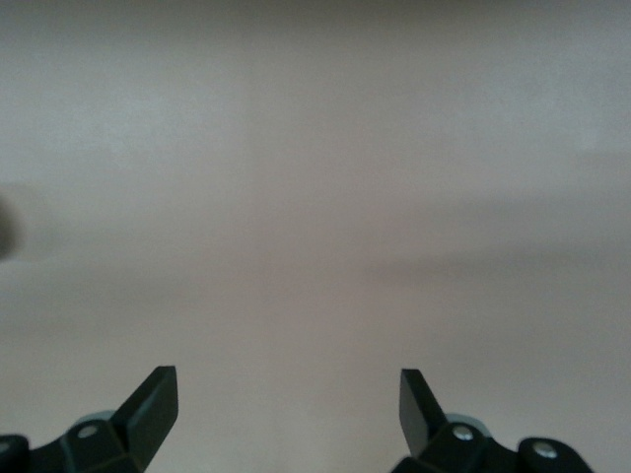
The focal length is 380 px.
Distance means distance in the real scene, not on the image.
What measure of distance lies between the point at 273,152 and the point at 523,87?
1.166 ft

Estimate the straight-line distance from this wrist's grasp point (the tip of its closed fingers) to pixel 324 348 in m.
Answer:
0.456

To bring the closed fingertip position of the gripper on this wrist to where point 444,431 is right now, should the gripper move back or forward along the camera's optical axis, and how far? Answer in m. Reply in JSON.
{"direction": "back", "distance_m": 0.057}

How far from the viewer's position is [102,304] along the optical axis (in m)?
0.595

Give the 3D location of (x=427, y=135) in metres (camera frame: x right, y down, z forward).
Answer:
(0.154, -0.144, 0.536)

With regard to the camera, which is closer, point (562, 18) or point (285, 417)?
point (562, 18)

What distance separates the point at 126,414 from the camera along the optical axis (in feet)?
0.374

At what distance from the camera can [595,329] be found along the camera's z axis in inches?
23.35

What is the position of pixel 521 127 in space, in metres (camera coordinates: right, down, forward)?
(0.284, -0.155, 0.531)

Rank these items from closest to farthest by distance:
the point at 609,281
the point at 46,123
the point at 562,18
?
the point at 562,18, the point at 46,123, the point at 609,281

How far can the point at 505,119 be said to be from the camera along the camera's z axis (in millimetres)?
529

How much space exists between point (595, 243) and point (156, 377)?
2.097ft

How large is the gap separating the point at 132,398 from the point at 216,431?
59.5 cm

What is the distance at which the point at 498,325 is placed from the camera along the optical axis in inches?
23.38

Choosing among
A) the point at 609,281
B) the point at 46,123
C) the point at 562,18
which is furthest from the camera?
the point at 609,281

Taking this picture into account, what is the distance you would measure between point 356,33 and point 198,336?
0.502m

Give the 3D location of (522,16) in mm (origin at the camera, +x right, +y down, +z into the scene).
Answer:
(270, -293, 499)

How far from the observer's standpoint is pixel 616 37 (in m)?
0.503

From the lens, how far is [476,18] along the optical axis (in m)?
0.501

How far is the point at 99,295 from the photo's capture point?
23.28 inches

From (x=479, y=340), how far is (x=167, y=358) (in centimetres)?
50.0

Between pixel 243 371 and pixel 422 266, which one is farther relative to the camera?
pixel 243 371

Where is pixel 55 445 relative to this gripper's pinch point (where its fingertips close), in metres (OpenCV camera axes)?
(-0.062, -0.002, -0.058)

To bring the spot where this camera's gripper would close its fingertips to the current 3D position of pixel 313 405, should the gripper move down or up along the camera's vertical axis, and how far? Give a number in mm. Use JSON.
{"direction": "down", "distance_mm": 216}

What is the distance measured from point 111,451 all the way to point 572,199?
0.631 metres

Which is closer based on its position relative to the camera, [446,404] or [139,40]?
[139,40]

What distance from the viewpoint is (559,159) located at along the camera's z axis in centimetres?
53.9
